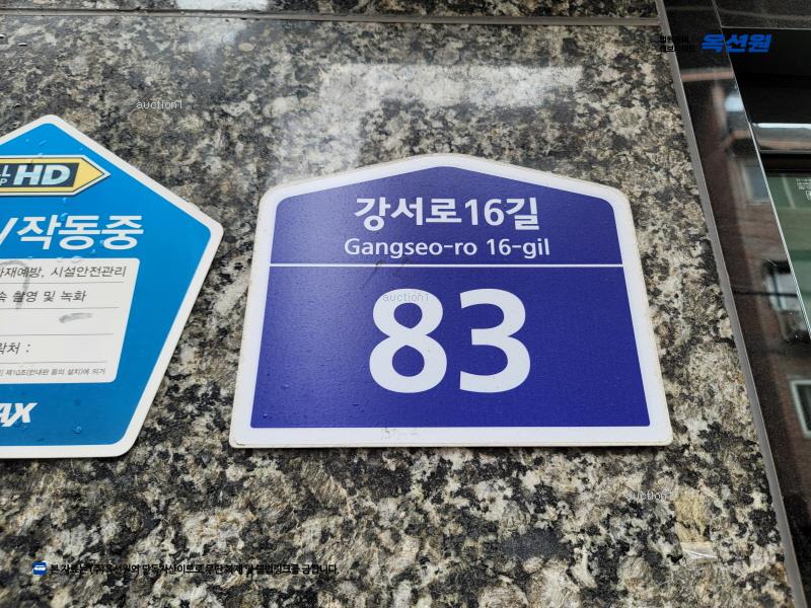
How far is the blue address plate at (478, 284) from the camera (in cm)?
48.4
